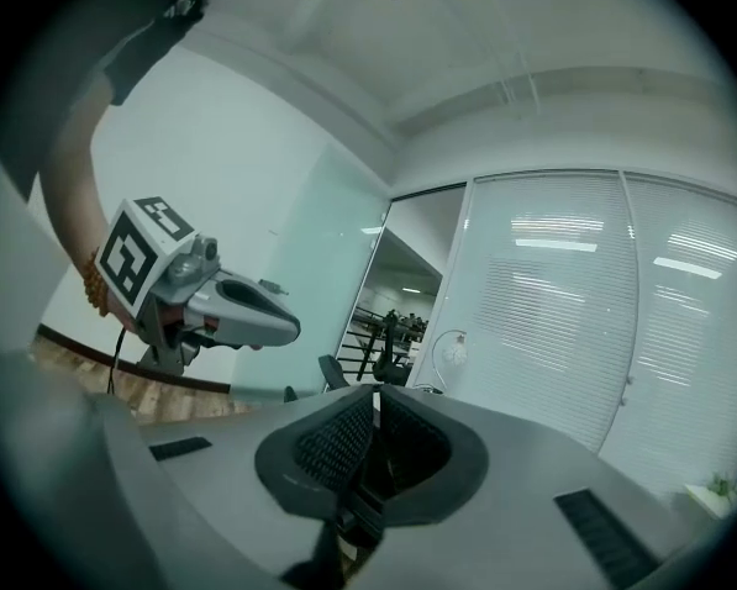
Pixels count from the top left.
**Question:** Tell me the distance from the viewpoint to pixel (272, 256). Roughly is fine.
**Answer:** Approximately 1.38 meters.

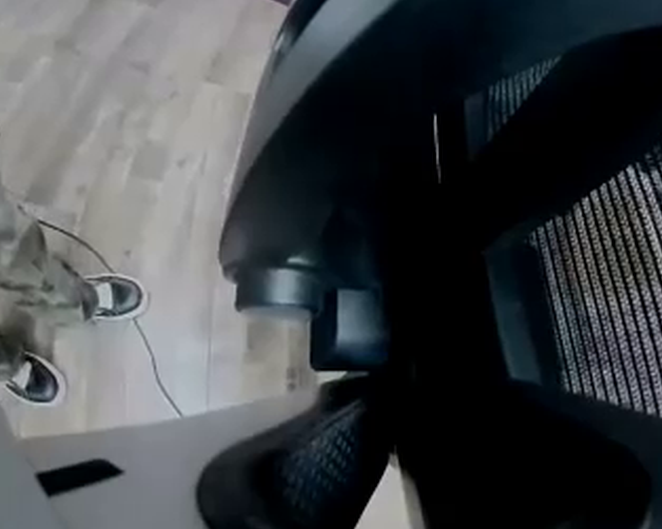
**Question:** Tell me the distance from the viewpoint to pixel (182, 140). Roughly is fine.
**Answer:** Approximately 1.01 meters.

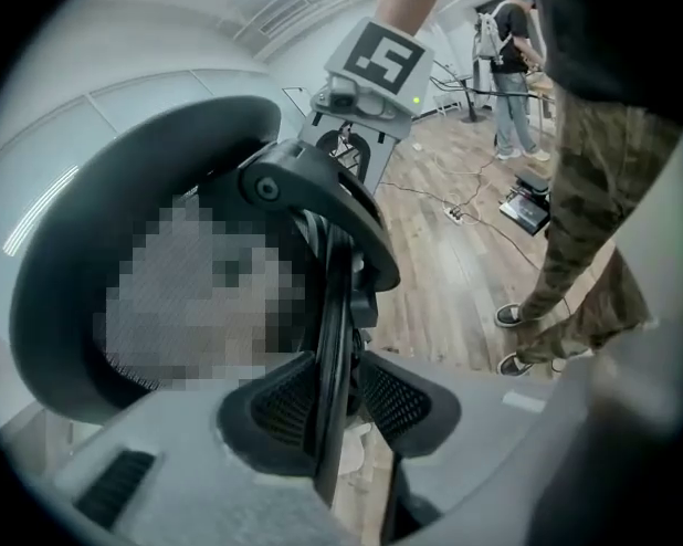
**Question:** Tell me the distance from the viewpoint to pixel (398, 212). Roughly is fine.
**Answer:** Approximately 1.46 meters.

